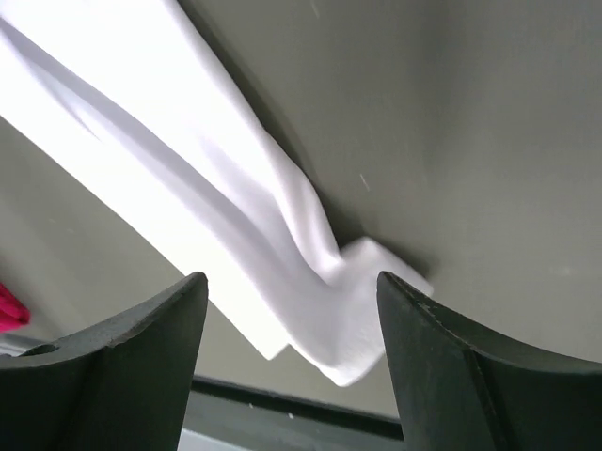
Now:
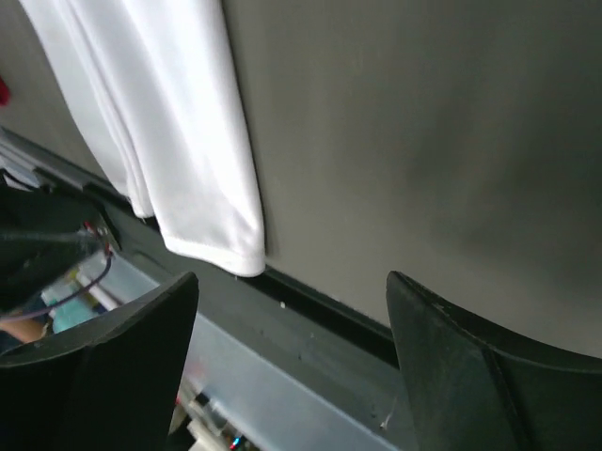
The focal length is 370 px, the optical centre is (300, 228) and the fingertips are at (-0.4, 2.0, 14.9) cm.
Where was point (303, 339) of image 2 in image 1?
[313, 437]
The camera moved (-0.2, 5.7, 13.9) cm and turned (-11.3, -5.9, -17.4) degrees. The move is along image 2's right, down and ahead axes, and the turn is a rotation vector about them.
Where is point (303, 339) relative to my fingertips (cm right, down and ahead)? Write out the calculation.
In image 1: (313, 437)
Lens distortion: small, but the point shifts too little to triangulate reliably
Estimated depth ≈ 30.0 cm
Right of the camera = (x − centre x) × depth / focal length = (303 − 300) × 30.0 / 370 = 0.2 cm
Down from the camera = (y − centre y) × depth / focal length = (339 − 228) × 30.0 / 370 = 9.0 cm
Offset = (right, down, depth) − fingertips = (0.2, 9.0, 30.0) − (-0.4, 2.0, 14.9) = (0.6, 7.0, 15.1) cm
Would the fingertips close on that exact spot? no
